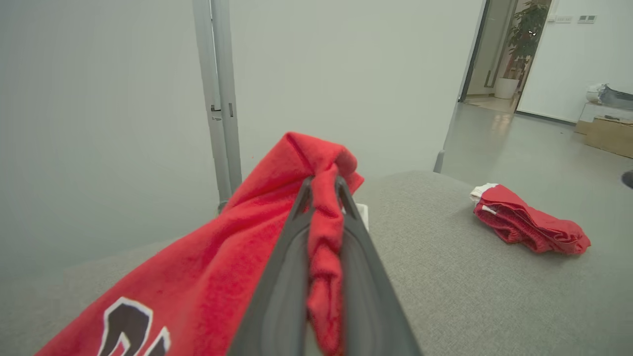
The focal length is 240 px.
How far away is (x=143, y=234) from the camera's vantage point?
0.58 m

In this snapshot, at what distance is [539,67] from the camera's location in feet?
10.29

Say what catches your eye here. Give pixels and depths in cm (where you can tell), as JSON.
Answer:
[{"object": "plant", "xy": [526, 30], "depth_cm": 343.1}, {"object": "red cloth", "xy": [324, 232]}]

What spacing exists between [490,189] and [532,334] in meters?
0.23

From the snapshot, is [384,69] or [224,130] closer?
[224,130]

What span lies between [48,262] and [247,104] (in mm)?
569

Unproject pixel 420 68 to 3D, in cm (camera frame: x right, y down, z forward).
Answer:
(37.7, -37.0, 86.9)

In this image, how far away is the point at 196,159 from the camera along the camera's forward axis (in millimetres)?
586

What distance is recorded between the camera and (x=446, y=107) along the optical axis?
103.5 cm

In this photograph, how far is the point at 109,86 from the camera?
448 millimetres

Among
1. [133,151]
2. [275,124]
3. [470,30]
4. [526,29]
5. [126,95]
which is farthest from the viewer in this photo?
[526,29]

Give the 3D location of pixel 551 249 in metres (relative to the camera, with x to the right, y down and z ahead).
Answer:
(0.348, 0.119, 0.343)

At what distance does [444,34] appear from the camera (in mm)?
865

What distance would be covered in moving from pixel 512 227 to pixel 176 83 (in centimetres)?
67.5

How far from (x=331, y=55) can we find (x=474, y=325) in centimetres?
66.4

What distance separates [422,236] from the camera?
0.37 m

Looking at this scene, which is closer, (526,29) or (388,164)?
(388,164)

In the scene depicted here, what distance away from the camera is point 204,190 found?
0.63 m
